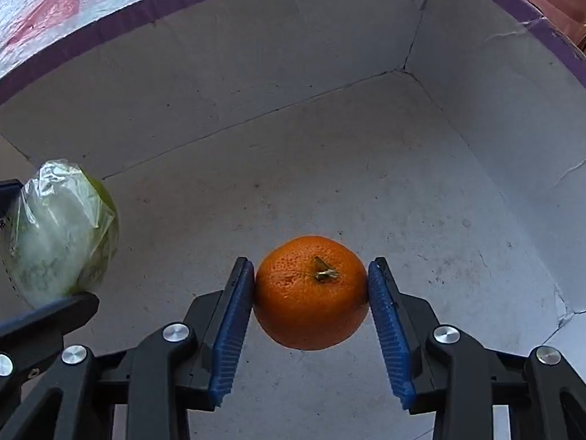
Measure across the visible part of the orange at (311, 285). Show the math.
Physical size ~ 4.3 cm
Edges: (311, 235), (311, 351)
Size in the image = 351 - 235 = 116 px
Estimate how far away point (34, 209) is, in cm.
10.2
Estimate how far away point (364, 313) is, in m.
0.117
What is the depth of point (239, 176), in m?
0.226
